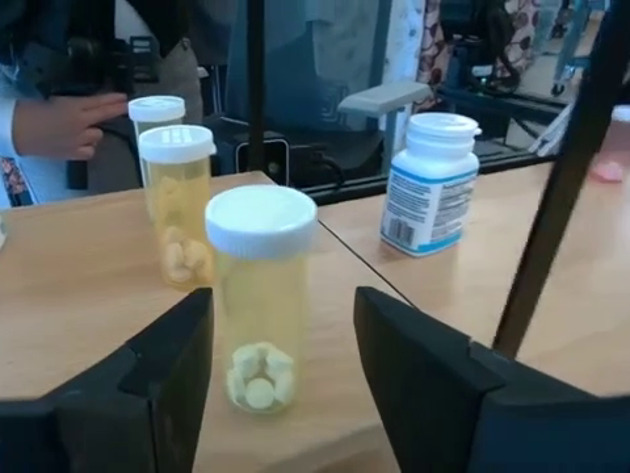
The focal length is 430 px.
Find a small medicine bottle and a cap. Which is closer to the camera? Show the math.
Small medicine bottle: at (261, 225), depth ~ 9.4 cm
Cap: at (154, 109), depth ~ 19.6 cm
Depths: 9.4 < 19.6
Answer: small medicine bottle
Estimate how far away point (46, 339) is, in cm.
15.0
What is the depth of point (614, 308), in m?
0.23
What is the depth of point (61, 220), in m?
0.23
